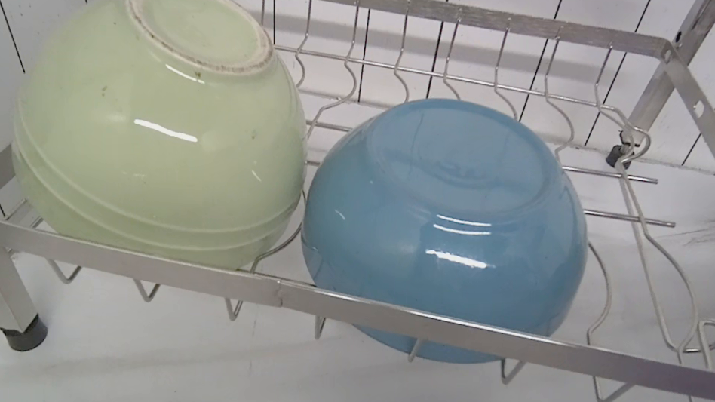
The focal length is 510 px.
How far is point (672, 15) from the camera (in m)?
0.34
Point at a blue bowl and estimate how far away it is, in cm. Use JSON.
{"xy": [442, 213], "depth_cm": 16.3}
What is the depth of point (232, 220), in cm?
17.2
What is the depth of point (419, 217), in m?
0.16
